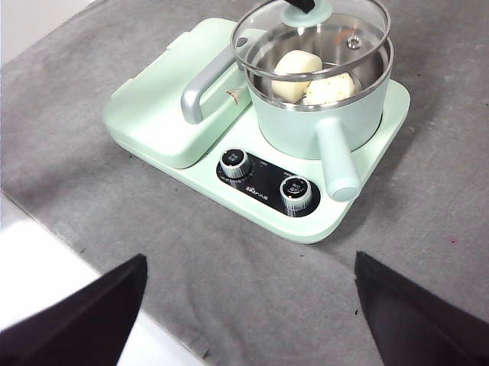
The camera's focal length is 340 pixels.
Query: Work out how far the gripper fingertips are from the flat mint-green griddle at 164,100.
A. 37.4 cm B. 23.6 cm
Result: A.
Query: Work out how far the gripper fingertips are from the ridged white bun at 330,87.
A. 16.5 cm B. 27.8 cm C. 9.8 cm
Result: B.
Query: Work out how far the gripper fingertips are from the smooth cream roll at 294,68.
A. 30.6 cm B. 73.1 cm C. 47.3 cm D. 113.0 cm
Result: A.
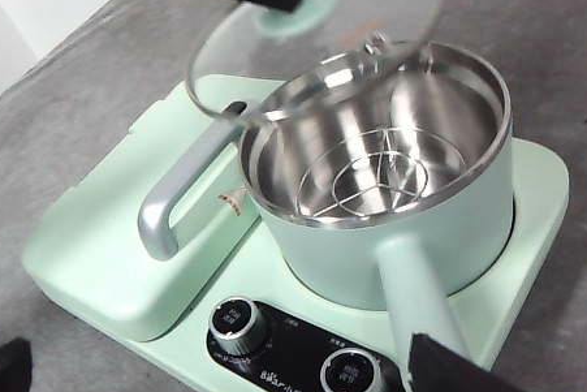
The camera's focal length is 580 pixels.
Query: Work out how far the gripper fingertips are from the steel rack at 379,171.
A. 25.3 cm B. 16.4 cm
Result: A.
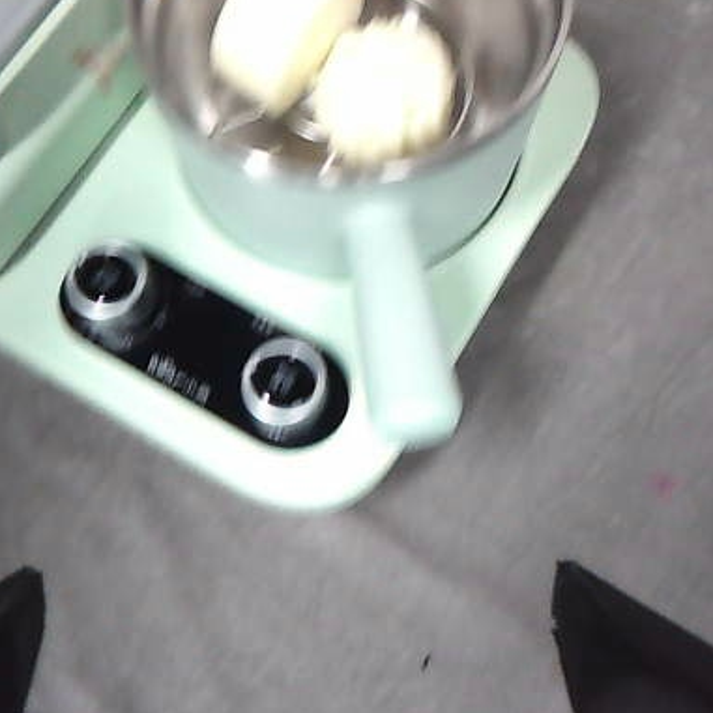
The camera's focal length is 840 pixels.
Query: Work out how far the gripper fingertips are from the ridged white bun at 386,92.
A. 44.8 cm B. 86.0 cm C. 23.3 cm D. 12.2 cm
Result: C.
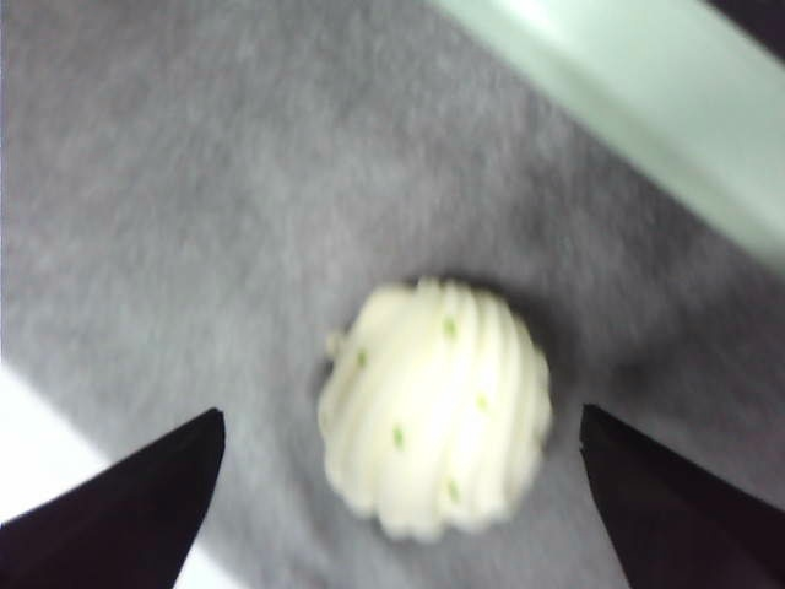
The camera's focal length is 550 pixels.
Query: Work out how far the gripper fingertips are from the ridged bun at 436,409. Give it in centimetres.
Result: 1.3 cm
